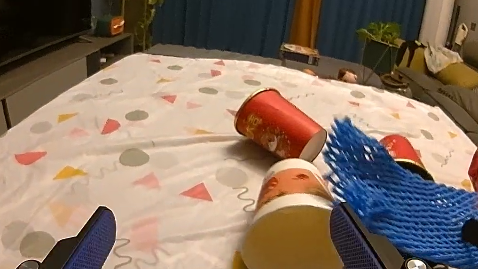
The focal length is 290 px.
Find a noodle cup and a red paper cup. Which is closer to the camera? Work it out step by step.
Noodle cup: at (287, 247), depth ≈ 16.4 cm
Red paper cup: at (267, 118), depth ≈ 29.5 cm
Comparison: 16.4 < 29.5
Closer to the camera: noodle cup
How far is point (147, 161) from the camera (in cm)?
28.9
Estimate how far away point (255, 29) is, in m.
3.07
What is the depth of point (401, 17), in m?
2.67
